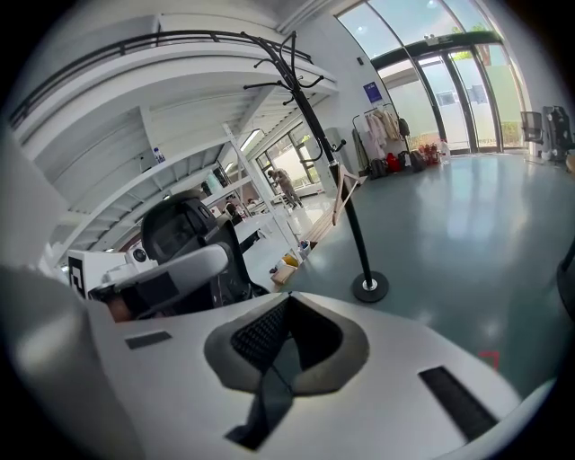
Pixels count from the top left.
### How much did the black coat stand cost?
The price of the coat stand cannot be determined from the photo.

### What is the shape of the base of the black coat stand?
Round and flat.

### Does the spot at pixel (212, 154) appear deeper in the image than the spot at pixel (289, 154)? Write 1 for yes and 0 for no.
0

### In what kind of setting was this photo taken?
The photo was taken in a bright, spacious indoor area with white walls, a smooth floor and an upper level with a railing.

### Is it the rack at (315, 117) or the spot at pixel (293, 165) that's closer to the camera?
the rack at (315, 117)

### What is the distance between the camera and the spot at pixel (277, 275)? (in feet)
5.5 feet

